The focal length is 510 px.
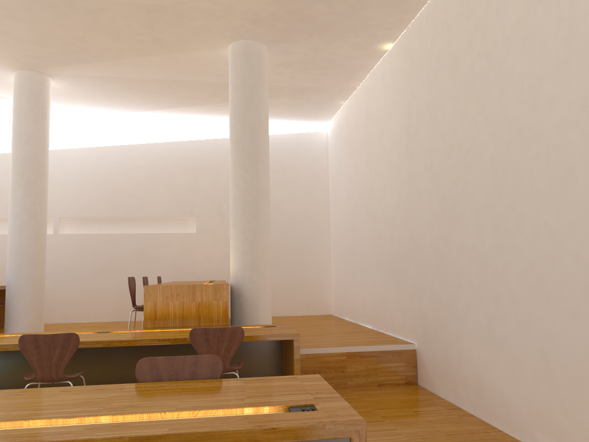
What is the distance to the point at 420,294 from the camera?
15.7 ft

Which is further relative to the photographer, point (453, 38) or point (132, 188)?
point (132, 188)

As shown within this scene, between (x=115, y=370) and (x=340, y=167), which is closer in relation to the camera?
(x=115, y=370)

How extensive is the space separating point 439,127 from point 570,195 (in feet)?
5.76

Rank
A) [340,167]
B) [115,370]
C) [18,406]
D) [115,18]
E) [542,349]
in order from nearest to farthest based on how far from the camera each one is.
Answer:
1. [18,406]
2. [542,349]
3. [115,370]
4. [115,18]
5. [340,167]

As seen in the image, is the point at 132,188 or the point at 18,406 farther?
the point at 132,188

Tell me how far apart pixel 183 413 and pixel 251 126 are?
393 cm

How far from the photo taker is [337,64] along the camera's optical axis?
6.04m

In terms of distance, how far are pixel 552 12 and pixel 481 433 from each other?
2.61 meters

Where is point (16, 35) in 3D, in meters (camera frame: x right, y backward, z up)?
(-2.97, -5.45, 1.98)

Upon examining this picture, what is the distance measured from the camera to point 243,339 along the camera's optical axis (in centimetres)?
367

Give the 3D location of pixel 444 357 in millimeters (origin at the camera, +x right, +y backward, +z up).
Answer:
(1256, -4260, -1141)

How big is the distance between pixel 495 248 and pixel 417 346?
1.72 metres

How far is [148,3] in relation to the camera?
4.75 m

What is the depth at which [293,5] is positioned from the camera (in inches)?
185

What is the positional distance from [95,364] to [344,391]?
2201 mm

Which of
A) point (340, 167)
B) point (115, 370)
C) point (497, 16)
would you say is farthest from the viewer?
point (340, 167)

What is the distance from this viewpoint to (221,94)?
23.4 ft

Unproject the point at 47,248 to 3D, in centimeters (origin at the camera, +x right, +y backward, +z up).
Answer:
(-385, -794, -43)

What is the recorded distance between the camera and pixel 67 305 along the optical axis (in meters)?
7.89

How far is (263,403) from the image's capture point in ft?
5.98

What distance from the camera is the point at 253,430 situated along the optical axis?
5.05 ft

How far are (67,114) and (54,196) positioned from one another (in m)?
1.30
